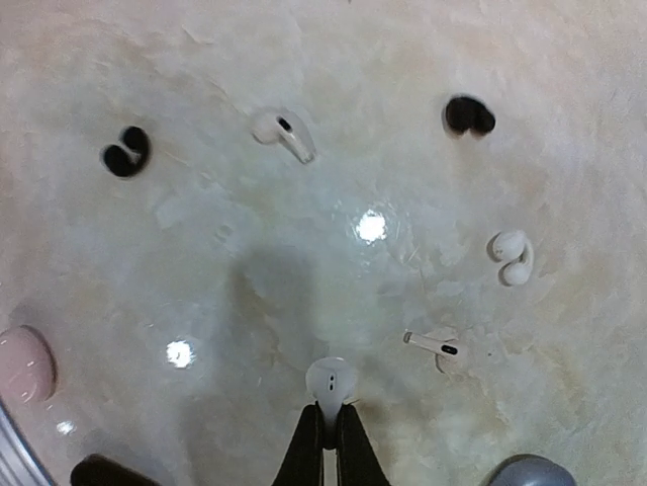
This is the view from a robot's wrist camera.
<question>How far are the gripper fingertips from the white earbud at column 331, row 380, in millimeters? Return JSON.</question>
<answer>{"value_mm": 14}</answer>
